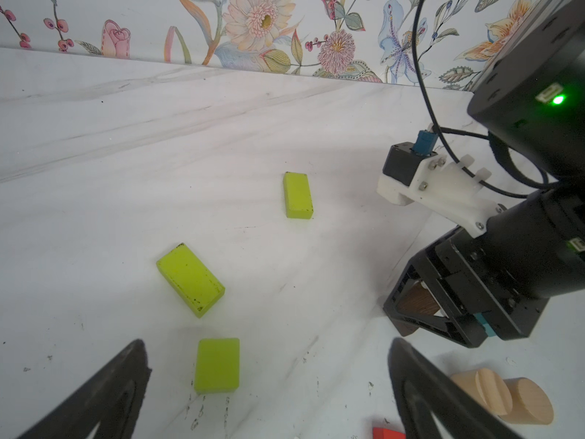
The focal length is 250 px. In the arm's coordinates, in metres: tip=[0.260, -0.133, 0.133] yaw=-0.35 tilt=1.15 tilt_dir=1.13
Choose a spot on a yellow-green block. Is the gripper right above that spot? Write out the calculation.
Yellow-green block: pixel (190, 278)
Going straight down, the gripper lands at: (240, 387)
Error right in the image: about -0.047 m
Error up in the image: about 0.077 m
Image right, in the arm's axes = (cos(yaw), sin(yaw)) = (cos(-0.35), sin(-0.35)) = (0.939, -0.343)
Image up, in the arm's axes = (-sin(yaw), cos(yaw)) = (0.343, 0.939)
Move = error right * image right + error up * image up = -0.047 * (0.939, -0.343) + 0.077 * (0.343, 0.939) = (-0.018, 0.088) m
New position = tip + move = (0.260, -0.133) + (-0.018, 0.088) = (0.242, -0.045) m
Distance to move = sqrt((-0.018)^2 + 0.088^2) = 0.090 m
Lined up (within 0.02 m)? 0.090 >= 0.02, so no
